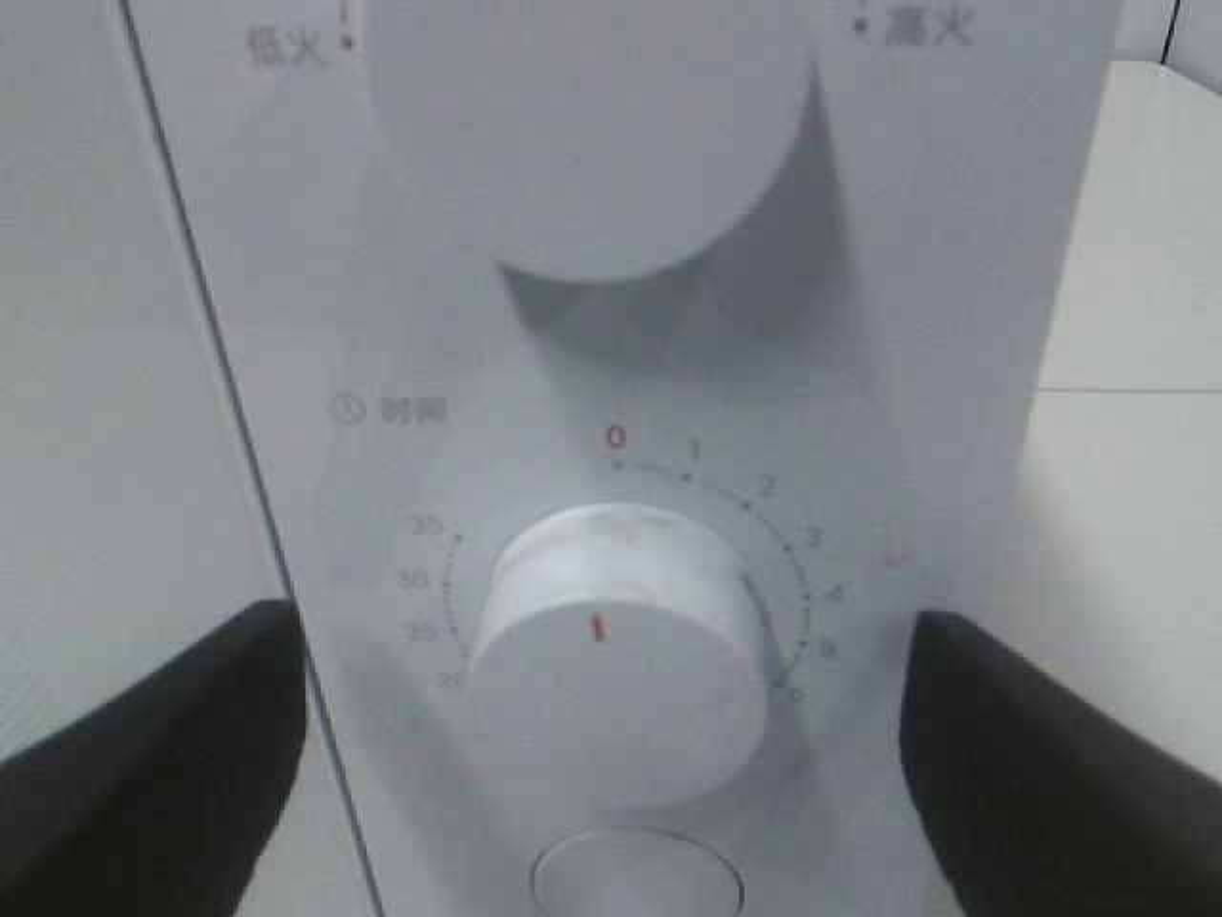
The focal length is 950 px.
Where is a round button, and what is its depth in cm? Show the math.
Pixel: (604, 870)
Endpoints: (535, 872), (734, 872)
Size in the image = 734 - 535 = 199 px
Physical size ≈ 3.3 cm
Distance from the camera = focal length × physical size / size in the image = 950 × 3.3 / 199 = 15.8 cm
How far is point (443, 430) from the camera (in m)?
0.111
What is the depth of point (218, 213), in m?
0.100
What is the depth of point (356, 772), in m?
0.147
